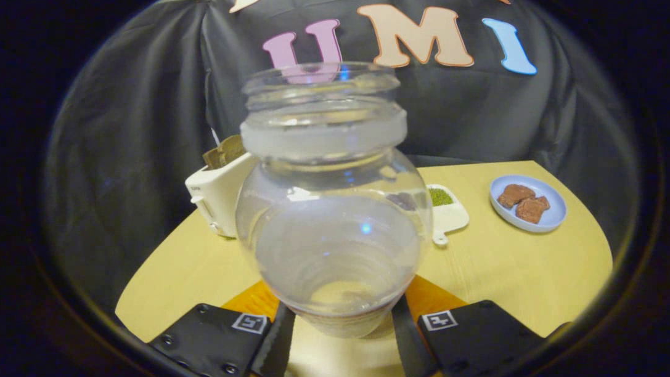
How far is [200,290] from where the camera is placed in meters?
0.266

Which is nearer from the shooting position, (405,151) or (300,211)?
(300,211)

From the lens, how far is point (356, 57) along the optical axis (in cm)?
51.9

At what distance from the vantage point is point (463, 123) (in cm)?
52.9

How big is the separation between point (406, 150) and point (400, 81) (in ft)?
0.899

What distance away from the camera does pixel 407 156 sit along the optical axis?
66.0 cm

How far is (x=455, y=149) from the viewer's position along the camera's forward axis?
589 millimetres

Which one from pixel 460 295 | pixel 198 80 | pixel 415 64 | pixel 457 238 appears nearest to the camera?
pixel 460 295

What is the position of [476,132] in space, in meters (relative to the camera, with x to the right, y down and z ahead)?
(0.464, -0.215, 0.526)

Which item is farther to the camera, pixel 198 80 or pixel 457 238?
pixel 198 80

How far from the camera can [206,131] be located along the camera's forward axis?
778mm

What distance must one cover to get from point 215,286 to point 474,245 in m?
0.451

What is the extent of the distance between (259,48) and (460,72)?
747 millimetres

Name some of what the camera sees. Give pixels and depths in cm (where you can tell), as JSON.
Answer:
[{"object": "small white dish", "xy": [449, 212], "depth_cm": 32.6}, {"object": "round-bellied bottle", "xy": [334, 231], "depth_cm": 5.8}, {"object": "brown slice", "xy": [224, 151], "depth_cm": 38.6}, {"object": "orange coaster", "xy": [434, 297]}, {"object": "light blue plate", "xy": [528, 203]}, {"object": "white toaster", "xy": [218, 197], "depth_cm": 33.1}]

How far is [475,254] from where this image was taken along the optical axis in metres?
0.242

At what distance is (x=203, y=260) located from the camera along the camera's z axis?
0.339 m

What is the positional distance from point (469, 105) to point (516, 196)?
38.3cm

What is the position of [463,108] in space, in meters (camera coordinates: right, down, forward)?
(0.404, -0.295, 0.502)
